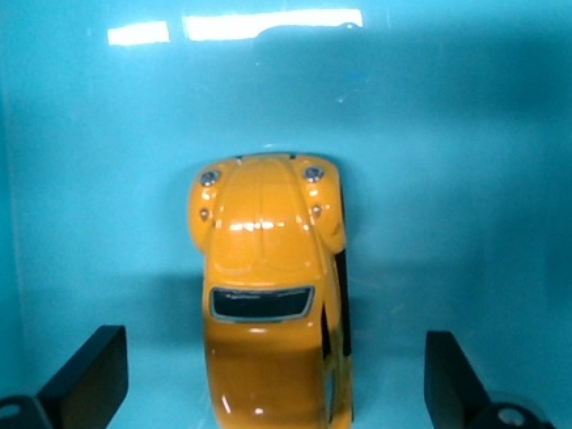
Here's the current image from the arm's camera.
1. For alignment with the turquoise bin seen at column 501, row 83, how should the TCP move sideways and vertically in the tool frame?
7.1 cm to the right; 8.9 cm up
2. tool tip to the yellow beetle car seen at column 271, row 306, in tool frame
0.0 cm to the left; 2.4 cm up; 1.6 cm back
